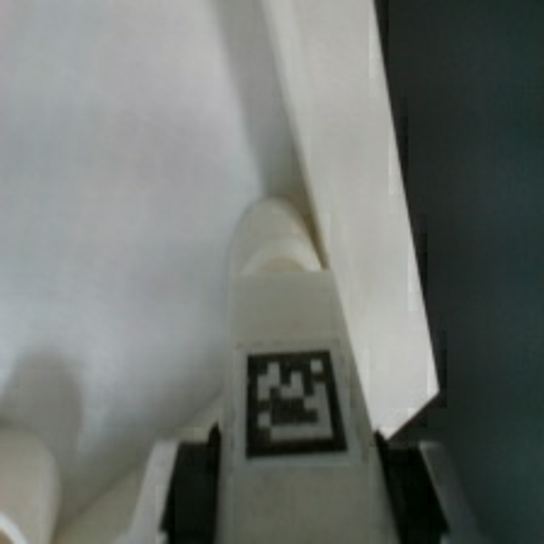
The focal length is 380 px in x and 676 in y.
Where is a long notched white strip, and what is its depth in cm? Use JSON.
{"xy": [326, 54], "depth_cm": 11.0}
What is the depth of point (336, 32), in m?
0.11
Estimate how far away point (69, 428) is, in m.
0.16
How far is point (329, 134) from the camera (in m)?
0.12
